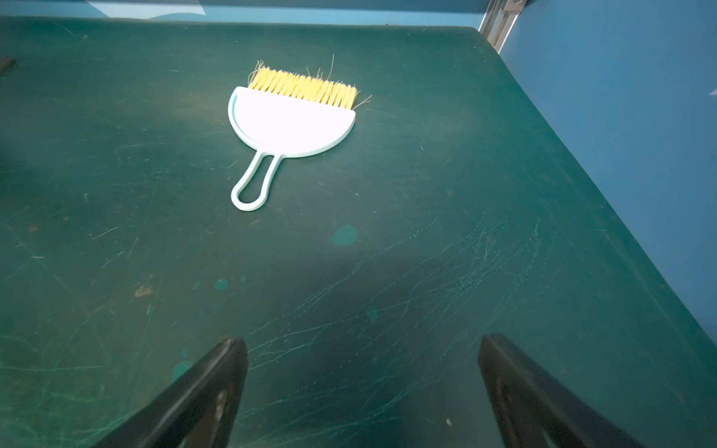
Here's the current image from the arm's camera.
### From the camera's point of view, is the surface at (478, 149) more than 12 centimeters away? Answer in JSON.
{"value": true}

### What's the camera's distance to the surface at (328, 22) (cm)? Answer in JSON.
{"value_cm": 36.4}

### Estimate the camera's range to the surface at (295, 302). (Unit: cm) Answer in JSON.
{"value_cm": 16.3}

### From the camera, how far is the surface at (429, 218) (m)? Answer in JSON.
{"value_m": 0.207}

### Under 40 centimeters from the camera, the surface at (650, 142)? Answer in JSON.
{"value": true}

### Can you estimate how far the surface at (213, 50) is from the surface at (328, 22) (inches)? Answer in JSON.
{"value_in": 6.4}

